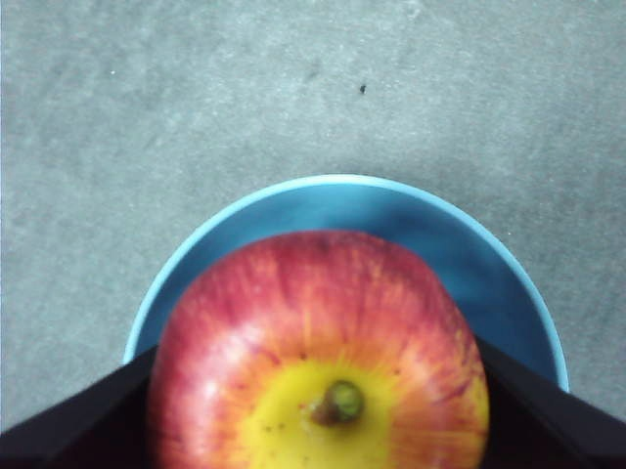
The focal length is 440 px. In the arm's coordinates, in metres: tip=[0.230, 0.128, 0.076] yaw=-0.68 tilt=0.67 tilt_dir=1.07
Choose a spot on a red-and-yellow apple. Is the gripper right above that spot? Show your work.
Red-and-yellow apple: at (323, 343)
Where the gripper would land: (324, 338)
Error right in the picture ≈ 0.007 m
Error up in the picture ≈ -0.004 m
Picture right, in the arm's axes = (cos(yaw), sin(yaw)) = (cos(-0.68), sin(-0.68)) = (0.778, -0.629)
Picture up, in the arm's axes = (-sin(yaw), cos(yaw)) = (0.629, 0.778)
Move = error right × picture right + error up × picture up = 0.007 × (0.778, -0.629) + (-0.004) × (0.629, 0.778) = (0.003, -0.008) m
Target = tip + move = (0.230, 0.128) + (0.003, -0.008) = (0.233, 0.120) m
Distance to move = √(0.003² + (-0.008)²) = 0.009 m
Lined up (within 0.02 m)? 0.009 < 0.02, so yes
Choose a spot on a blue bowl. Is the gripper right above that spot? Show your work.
Blue bowl: at (390, 209)
Where the gripper would land: (324, 338)
Error right in the picture ≈ 0.020 m
Error up in the picture ≈ 0.041 m
Picture right, in the arm's axes = (cos(yaw), sin(yaw)) = (cos(-0.68), sin(-0.68)) = (0.778, -0.629)
Picture up, in the arm's axes = (-sin(yaw), cos(yaw)) = (0.629, 0.778)
Move = error right × picture right + error up × picture up = 0.020 × (0.778, -0.629) + 0.041 × (0.629, 0.778) = (0.041, 0.019) m
Target = tip + move = (0.230, 0.128) + (0.041, 0.019) = (0.271, 0.147) m
Distance to move = √(0.041² + 0.019²) = 0.045 m
Lined up (within 0.02 m)? 0.045 ≥ 0.02, so no
